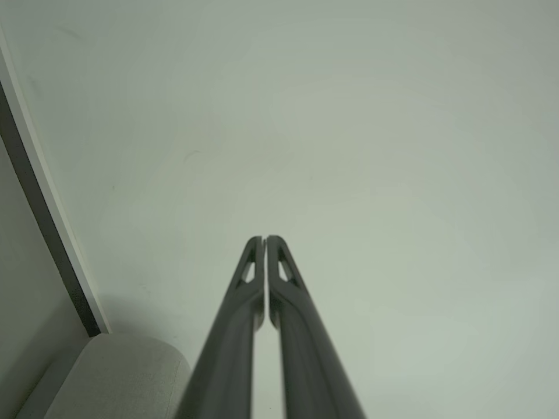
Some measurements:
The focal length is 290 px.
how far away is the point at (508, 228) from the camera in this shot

The point at (508, 228) appears at a camera distance of 68.6 centimetres.

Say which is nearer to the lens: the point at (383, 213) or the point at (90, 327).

The point at (383, 213) and the point at (90, 327) differ in depth, and the closer of them is the point at (383, 213).

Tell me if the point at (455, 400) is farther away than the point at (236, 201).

yes

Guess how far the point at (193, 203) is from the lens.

Looking through the camera, the point at (193, 203) is about 61.5 centimetres away.

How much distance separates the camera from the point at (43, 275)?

In this image, the depth of the point at (43, 275) is roughly 61.9 centimetres.

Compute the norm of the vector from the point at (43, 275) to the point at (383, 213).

The point at (43, 275) and the point at (383, 213) are 80.6 centimetres apart.

